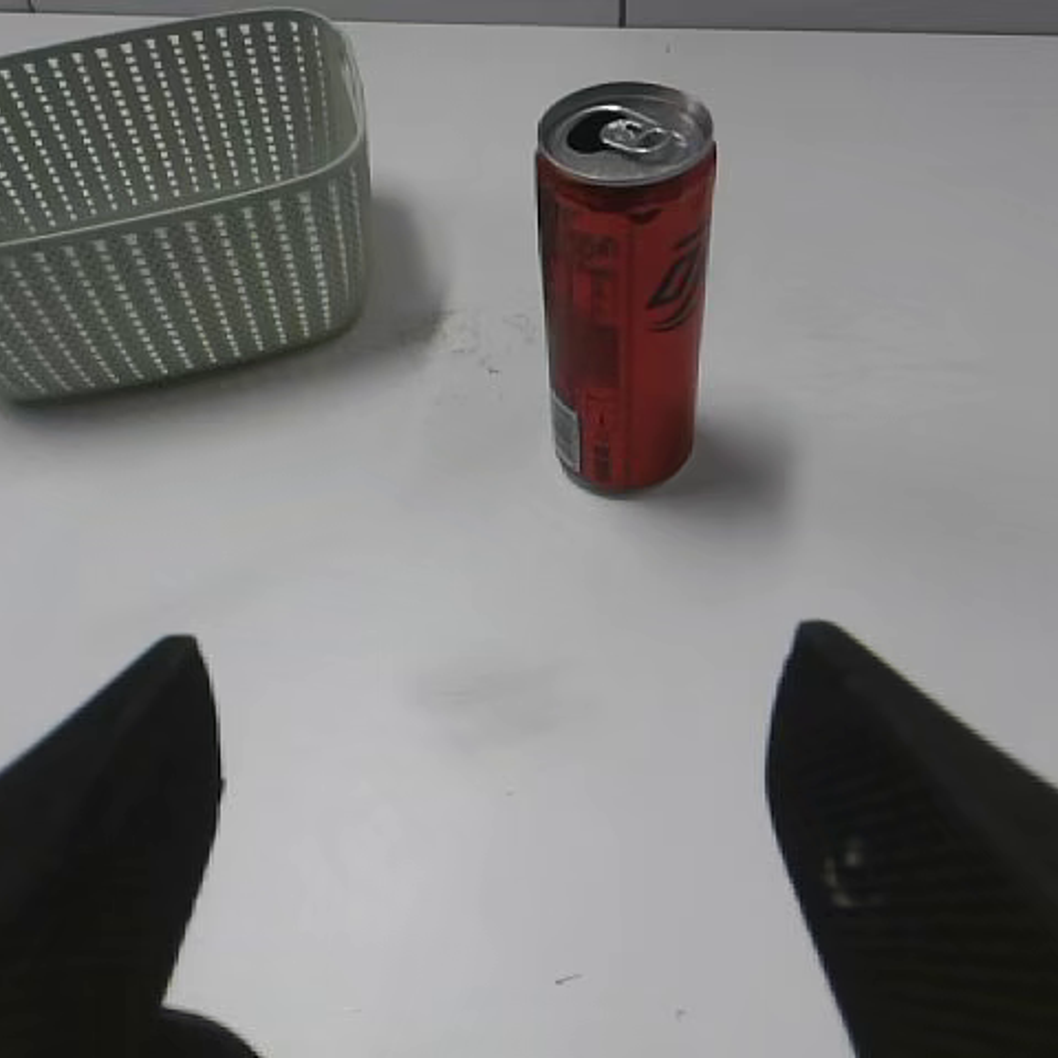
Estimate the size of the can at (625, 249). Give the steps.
Real size ~ 14.1 cm
Edges: (625, 82), (625, 490)
Size in the image = 490 - 82 = 408 px
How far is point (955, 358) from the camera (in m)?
0.434
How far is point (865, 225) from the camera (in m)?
0.495
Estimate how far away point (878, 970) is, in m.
0.096
